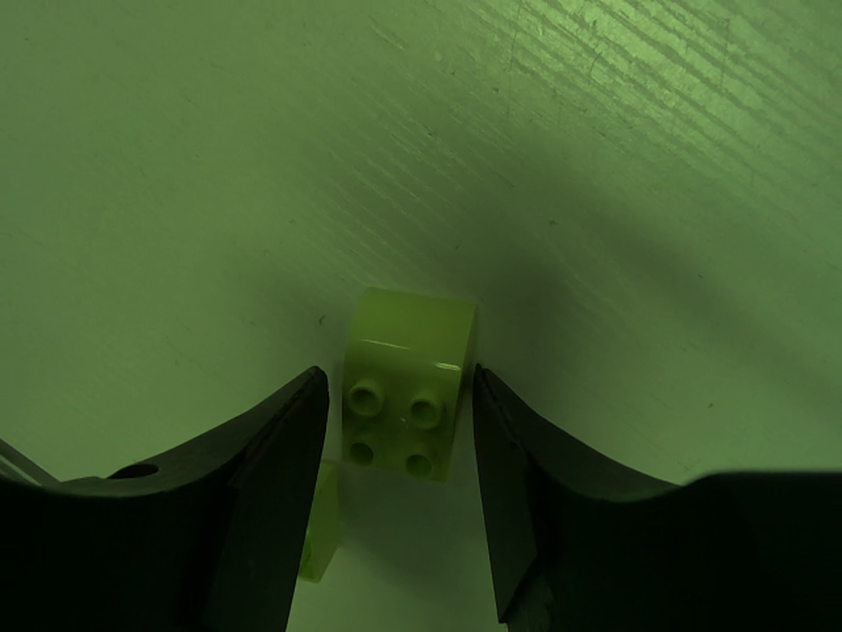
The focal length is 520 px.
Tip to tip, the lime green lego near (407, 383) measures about 1.9 inches.
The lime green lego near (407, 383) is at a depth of 5.2 inches.
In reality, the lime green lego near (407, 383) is 1.3 inches wide.
